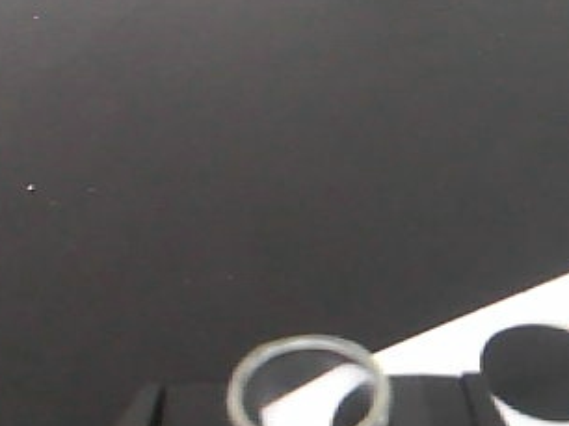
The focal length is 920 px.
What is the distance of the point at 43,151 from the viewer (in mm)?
401

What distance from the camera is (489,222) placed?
1.159 feet

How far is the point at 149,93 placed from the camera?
0.438m

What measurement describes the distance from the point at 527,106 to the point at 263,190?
13.4cm

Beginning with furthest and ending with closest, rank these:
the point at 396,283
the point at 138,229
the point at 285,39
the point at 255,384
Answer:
the point at 285,39, the point at 138,229, the point at 396,283, the point at 255,384

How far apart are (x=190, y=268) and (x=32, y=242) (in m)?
0.064

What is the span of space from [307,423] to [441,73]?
0.369 meters

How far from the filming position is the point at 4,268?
1.117 ft

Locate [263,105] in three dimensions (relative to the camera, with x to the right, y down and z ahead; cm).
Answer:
(-1.0, -5.0, 42.8)

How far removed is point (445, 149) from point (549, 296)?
0.220 m

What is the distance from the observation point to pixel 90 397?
0.952 feet

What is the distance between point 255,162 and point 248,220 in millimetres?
39

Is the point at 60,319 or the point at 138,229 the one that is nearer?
the point at 60,319

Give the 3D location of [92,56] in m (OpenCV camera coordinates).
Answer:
(-0.097, -0.079, 0.469)

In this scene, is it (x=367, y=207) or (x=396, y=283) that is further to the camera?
(x=367, y=207)

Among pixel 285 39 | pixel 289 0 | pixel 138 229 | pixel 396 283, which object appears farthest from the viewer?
pixel 289 0

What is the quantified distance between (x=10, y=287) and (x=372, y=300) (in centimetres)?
12.9

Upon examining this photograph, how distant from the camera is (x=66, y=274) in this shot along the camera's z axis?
0.336 metres

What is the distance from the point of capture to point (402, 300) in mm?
320

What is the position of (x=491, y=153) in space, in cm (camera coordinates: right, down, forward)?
(8.9, -2.6, 39.1)

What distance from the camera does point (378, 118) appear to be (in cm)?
41.6

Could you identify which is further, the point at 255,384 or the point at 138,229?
the point at 138,229

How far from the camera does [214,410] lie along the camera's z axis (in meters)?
0.109
